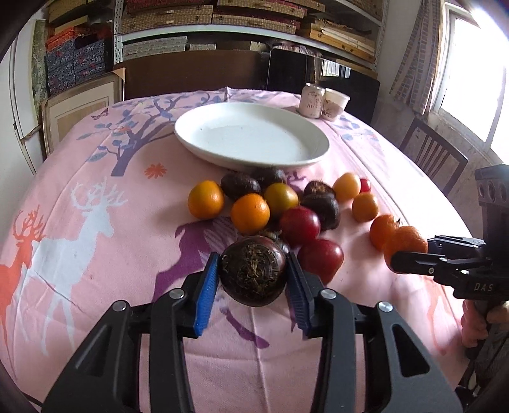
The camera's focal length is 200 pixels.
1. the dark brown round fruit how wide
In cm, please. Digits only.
3.7
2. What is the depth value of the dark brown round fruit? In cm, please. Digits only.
9.9
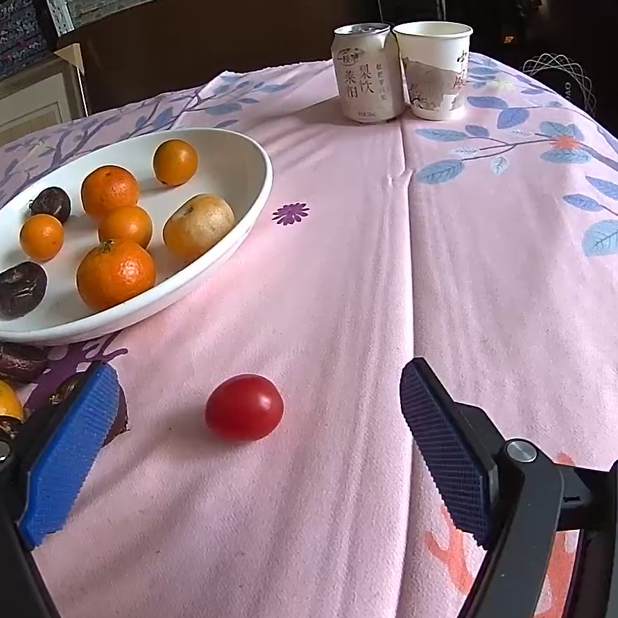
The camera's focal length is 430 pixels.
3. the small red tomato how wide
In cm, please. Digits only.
3.2
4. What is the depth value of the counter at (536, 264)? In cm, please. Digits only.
19.4
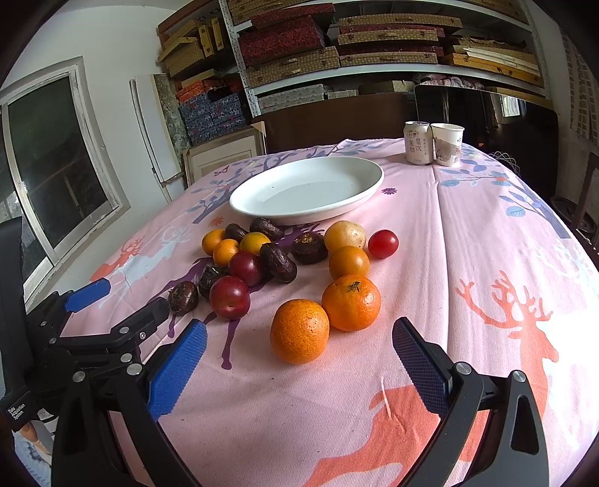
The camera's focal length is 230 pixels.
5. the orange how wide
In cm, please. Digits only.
3.9
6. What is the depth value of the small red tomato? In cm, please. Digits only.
21.8
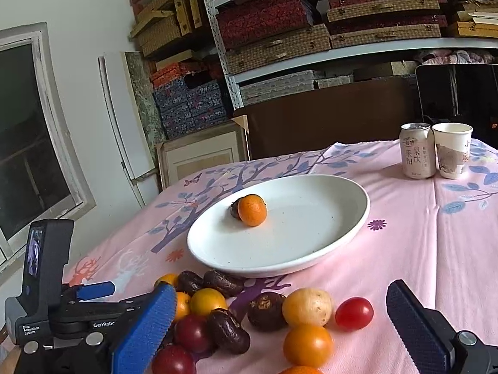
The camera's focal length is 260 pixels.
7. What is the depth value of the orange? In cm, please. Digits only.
37.8
